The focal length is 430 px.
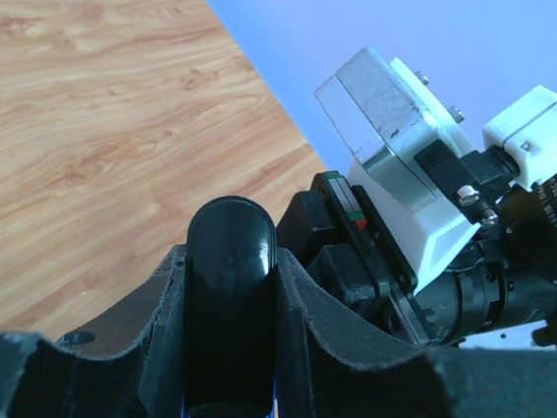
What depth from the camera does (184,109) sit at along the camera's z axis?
57.1 centimetres

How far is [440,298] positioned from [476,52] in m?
0.56

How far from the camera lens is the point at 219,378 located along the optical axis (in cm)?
11.6

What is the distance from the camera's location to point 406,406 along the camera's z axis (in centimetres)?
4.4

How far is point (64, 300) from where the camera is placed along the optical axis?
361 millimetres

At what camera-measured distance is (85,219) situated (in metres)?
0.41

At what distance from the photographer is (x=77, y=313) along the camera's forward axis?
36.4 cm

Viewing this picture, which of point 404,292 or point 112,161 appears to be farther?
point 112,161

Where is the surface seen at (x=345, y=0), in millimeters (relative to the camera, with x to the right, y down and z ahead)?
(104, -331, 683)

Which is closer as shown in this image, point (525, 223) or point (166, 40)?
point (525, 223)

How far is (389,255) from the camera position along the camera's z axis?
0.528 ft

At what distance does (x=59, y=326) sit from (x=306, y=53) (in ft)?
1.95

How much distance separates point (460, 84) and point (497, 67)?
51 mm

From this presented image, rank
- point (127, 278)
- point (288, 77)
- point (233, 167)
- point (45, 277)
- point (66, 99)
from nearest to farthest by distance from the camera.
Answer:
point (45, 277)
point (127, 278)
point (66, 99)
point (233, 167)
point (288, 77)

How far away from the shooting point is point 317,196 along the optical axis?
175 mm

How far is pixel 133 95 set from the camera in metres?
0.52

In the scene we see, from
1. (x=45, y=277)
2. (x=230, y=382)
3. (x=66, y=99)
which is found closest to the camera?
(x=230, y=382)

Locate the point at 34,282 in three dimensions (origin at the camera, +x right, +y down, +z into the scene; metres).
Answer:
(-0.212, 0.064, 0.350)

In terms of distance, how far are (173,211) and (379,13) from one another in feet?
1.48

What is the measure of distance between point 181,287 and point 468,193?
7.8cm

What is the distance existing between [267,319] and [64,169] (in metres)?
0.37

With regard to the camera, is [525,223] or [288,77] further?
[288,77]

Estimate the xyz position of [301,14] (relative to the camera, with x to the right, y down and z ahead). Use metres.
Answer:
(0.037, -0.331, 0.725)
